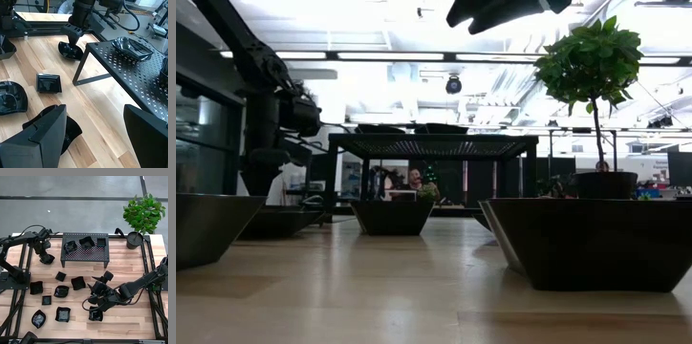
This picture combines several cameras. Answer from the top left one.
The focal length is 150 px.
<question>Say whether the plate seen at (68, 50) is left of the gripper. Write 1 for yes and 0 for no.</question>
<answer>1</answer>
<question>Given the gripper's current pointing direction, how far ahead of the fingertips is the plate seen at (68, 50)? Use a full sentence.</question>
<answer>The along-axis distance from the fingertips to the plate seen at (68, 50) works out to 415 millimeters.</answer>
